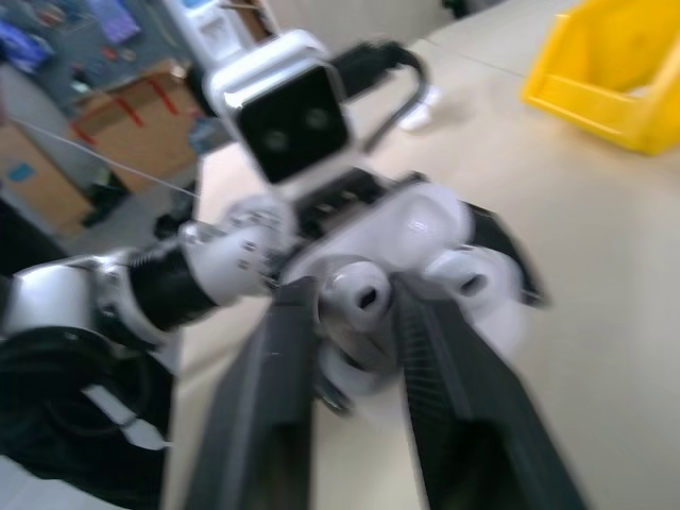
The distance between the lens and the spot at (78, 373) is 24.3cm.
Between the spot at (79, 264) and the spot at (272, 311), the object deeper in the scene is the spot at (79, 264).
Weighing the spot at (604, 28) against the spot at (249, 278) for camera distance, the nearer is the spot at (249, 278).
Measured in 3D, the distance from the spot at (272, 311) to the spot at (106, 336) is 20.9cm.
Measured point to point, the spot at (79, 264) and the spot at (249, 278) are 11.0cm apart.
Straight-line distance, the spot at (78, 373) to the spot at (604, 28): 45.5cm.
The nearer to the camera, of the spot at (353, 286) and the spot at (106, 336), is the spot at (353, 286).
